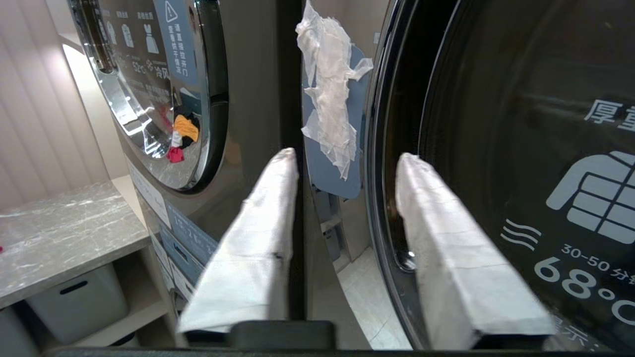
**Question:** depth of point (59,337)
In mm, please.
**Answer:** 1122 millimeters.

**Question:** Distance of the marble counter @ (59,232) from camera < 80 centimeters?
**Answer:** No.

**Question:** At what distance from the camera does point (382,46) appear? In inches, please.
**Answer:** 5.5 inches.

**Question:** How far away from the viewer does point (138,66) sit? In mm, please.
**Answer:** 488 millimeters.

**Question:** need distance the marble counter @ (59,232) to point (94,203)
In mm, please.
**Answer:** 179 millimeters.

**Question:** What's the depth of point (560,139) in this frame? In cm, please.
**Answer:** 12.8 centimeters.

